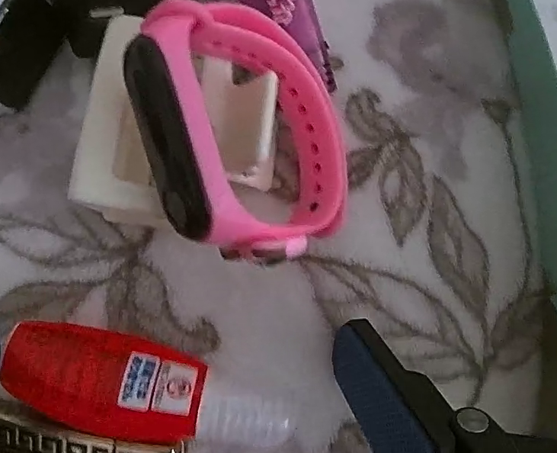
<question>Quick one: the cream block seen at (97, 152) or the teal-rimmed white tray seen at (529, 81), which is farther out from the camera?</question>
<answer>teal-rimmed white tray</answer>
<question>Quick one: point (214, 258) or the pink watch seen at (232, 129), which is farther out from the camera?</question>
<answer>point (214, 258)</answer>
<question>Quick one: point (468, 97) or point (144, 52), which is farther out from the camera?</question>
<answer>point (468, 97)</answer>
